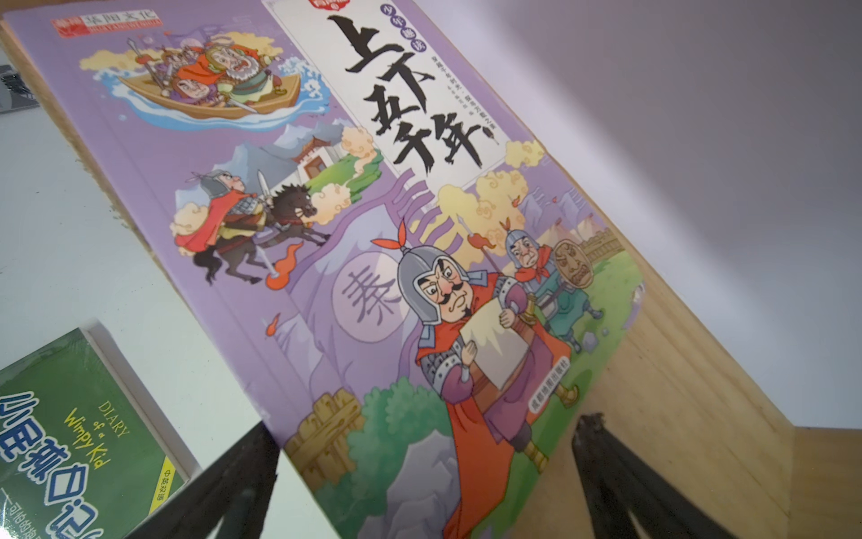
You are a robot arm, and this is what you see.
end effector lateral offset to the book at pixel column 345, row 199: 3.3 cm to the left
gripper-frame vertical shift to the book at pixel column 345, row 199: 5.5 cm up
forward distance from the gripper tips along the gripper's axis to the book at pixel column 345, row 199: 5.8 cm
